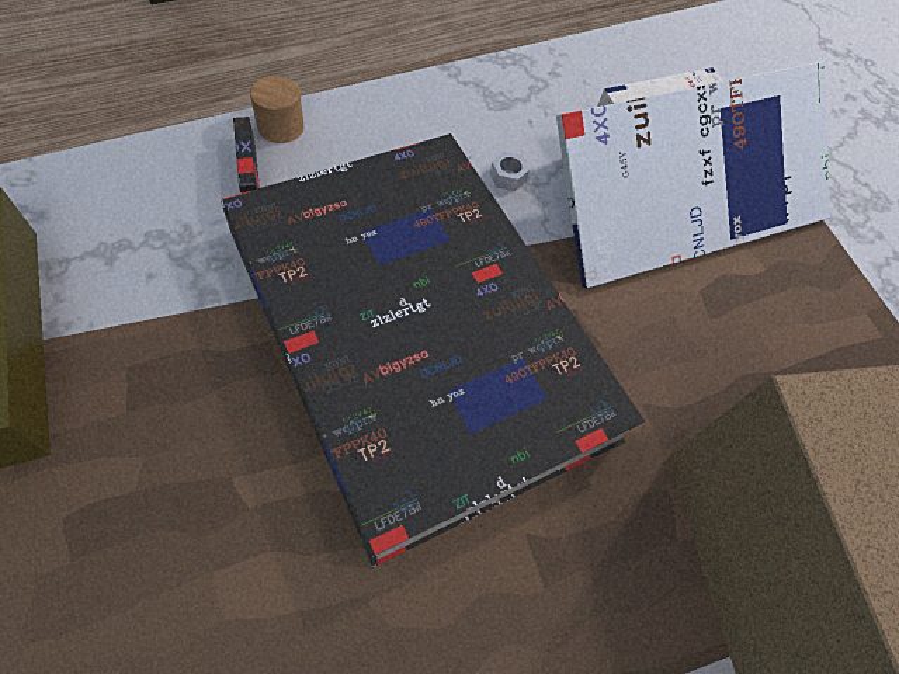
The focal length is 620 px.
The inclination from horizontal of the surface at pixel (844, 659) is 90 degrees.
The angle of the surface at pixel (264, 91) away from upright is 90 degrees.
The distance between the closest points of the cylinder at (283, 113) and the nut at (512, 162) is 11.4 cm.
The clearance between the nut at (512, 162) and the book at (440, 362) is 2.0 cm.
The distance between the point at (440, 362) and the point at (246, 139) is 16.9 cm.
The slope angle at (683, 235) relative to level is 42 degrees.
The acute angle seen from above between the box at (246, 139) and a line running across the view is 77 degrees.
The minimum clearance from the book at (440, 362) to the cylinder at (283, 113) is 5.1 cm.
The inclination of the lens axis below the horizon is 60 degrees.
